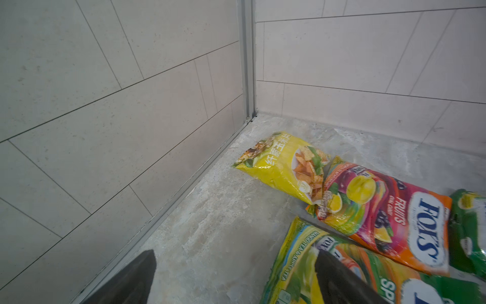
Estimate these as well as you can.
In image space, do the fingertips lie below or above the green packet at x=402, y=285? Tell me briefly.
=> The fingertips appear above the green packet at x=402, y=285 in the photo.
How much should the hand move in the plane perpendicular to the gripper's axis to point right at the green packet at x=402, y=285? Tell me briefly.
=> 0.155 meters to the right and 0.081 meters down, roughly.
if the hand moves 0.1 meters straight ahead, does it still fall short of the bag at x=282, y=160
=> Yes
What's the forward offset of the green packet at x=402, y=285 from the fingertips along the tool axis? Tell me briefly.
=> Roughly 0.029 meters ahead of the tips.
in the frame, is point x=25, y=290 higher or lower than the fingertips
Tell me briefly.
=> In the frame, point x=25, y=290 appears lower than the fingertips.
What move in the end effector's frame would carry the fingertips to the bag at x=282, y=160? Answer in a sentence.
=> You'd move 0.073 meters to the right, 0.034 meters down and 0.174 meters forward.
